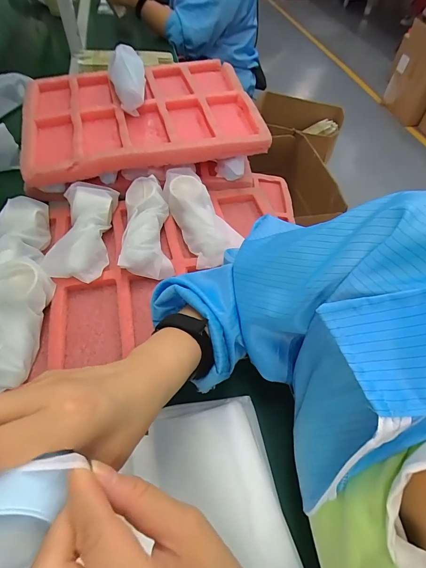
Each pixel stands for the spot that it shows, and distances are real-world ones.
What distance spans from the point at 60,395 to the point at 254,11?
4.402ft

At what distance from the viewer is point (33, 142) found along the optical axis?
533 millimetres

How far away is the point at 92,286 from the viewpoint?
0.465 m

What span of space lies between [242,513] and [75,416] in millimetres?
225

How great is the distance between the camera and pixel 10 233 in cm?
45.5

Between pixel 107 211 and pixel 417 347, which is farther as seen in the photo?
pixel 107 211

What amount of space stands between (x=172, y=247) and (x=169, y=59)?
0.716m

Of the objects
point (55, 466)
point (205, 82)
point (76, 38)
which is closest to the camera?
point (55, 466)

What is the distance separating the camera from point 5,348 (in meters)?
0.368

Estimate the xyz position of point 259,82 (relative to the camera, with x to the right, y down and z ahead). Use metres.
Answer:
(0.197, -0.848, 1.314)

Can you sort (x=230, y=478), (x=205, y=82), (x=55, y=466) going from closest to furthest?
1. (x=55, y=466)
2. (x=230, y=478)
3. (x=205, y=82)

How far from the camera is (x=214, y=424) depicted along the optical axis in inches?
14.16

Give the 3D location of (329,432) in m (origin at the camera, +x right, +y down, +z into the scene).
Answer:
(0.091, 0.116, 0.243)

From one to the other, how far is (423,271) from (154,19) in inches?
47.08

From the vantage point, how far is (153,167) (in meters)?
0.556

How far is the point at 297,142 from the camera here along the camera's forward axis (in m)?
1.184

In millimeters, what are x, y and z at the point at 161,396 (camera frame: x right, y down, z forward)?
(-39, 85, 236)

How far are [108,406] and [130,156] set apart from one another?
43.5cm

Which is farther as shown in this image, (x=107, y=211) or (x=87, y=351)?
(x=107, y=211)

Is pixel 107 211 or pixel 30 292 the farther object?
pixel 107 211

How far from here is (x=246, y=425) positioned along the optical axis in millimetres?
362

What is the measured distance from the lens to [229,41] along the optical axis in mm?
1122

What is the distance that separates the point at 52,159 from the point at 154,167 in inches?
6.44
